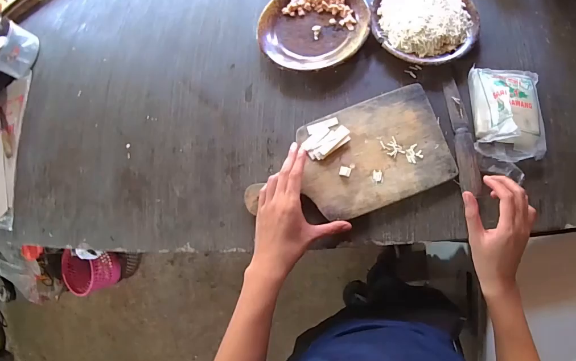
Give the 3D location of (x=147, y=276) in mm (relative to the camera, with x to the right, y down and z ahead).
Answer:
(-753, 487, 1689)

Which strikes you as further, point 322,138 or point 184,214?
point 184,214

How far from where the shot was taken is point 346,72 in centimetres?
55.9

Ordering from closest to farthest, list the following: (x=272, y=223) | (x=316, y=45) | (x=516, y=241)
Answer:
(x=516, y=241)
(x=272, y=223)
(x=316, y=45)

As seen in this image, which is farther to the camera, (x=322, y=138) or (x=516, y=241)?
(x=322, y=138)

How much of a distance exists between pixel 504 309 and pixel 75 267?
1895mm

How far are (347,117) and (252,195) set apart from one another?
0.190 m

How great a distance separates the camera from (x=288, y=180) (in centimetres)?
49.6

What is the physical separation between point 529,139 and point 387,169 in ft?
0.755

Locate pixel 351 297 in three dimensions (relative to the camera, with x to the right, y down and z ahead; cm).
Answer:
(25.6, 49.0, 139.4)

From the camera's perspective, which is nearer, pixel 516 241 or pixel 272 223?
pixel 516 241

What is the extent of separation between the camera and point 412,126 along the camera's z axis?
50.1 centimetres

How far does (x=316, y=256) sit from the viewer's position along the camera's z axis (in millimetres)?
1471

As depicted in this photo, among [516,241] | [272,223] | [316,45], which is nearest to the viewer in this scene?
[516,241]

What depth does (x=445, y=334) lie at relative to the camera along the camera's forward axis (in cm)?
49.3

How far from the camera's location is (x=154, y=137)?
2.092 ft

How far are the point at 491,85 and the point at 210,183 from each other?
0.477 metres

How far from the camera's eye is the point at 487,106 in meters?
0.454

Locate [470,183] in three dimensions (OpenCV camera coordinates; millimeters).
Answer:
(263, 3, 459)

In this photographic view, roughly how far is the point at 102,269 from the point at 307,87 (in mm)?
1607

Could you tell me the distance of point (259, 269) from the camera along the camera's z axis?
47.0 centimetres

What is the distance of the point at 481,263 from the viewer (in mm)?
410

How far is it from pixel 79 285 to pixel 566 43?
212.6 centimetres
